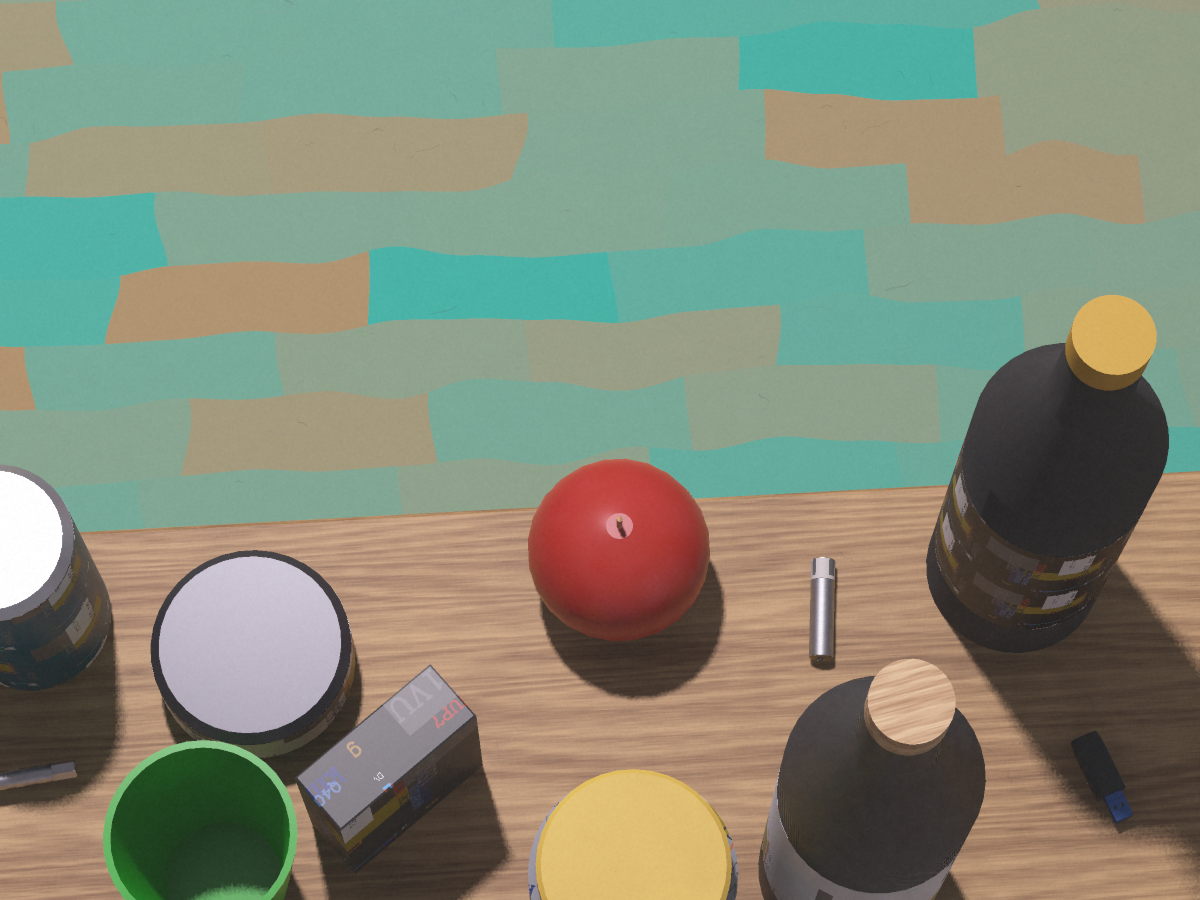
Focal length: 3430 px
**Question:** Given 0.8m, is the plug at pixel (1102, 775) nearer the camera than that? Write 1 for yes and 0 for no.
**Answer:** 0

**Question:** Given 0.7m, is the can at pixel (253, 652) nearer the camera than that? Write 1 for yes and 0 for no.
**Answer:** 0

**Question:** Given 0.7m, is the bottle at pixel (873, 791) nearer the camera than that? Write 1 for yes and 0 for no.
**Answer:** 0

